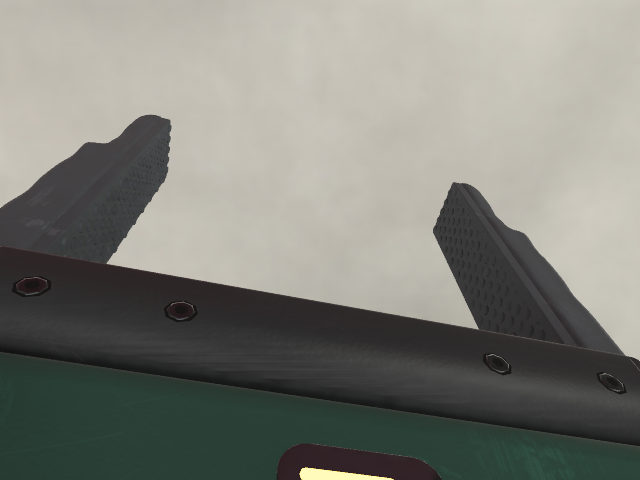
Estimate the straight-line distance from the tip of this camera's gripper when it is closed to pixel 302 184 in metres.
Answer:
0.264

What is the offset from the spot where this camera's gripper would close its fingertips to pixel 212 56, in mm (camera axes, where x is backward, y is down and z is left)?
(-202, -129, 86)

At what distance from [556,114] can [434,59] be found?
0.126 metres

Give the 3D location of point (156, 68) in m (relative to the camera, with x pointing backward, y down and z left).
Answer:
(-0.390, -0.145, 0.138)

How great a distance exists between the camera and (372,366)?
0.221 ft

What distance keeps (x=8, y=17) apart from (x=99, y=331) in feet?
1.386

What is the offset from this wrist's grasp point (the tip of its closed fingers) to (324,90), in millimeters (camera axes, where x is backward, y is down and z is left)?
(-218, -106, -8)

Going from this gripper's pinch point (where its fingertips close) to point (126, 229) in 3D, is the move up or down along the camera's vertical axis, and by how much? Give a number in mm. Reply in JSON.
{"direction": "down", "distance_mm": 21}

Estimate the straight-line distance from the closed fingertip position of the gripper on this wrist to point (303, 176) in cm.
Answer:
26.1

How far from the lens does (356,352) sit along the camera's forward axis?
6.9cm

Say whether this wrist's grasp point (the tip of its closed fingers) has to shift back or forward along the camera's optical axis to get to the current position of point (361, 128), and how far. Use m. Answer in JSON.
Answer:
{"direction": "forward", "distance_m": 0.235}

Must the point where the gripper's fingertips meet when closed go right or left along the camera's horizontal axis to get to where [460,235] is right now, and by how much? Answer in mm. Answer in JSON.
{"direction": "right", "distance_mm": 55}

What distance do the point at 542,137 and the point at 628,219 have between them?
0.460 feet

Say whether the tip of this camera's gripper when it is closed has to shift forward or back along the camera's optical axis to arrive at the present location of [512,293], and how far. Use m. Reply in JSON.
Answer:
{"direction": "back", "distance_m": 0.057}

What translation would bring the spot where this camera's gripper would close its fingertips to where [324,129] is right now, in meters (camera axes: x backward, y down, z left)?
(-0.235, -0.076, -0.008)

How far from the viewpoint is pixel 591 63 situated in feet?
1.296

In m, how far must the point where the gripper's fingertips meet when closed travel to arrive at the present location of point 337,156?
0.255

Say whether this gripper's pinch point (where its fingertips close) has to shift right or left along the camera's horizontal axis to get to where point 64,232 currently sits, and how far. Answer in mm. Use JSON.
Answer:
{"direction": "left", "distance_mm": 50}

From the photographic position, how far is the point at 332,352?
0.068m

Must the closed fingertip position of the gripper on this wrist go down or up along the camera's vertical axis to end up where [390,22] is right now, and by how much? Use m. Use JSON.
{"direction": "up", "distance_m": 0.153}
